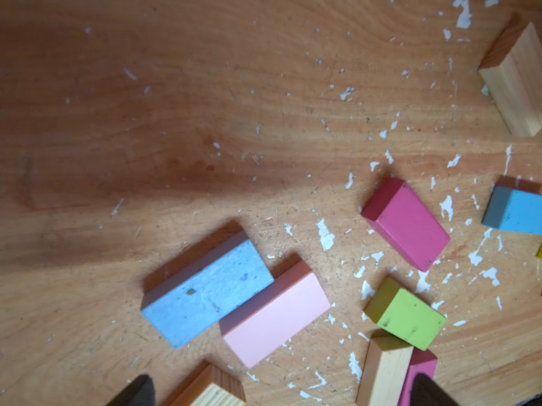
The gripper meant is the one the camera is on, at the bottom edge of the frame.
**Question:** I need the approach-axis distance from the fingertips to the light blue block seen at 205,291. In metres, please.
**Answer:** Estimated 0.045 m.

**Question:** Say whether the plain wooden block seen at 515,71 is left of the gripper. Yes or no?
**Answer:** No

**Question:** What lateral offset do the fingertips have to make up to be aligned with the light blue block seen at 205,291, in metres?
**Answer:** About 0.037 m to the left.

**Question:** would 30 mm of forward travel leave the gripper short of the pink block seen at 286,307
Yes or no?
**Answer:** Yes

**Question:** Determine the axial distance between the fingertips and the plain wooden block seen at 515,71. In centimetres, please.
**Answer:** It's 12.1 cm.

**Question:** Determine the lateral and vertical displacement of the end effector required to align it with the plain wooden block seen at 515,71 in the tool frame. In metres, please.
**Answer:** Go 0.139 m to the right and 0.096 m up.

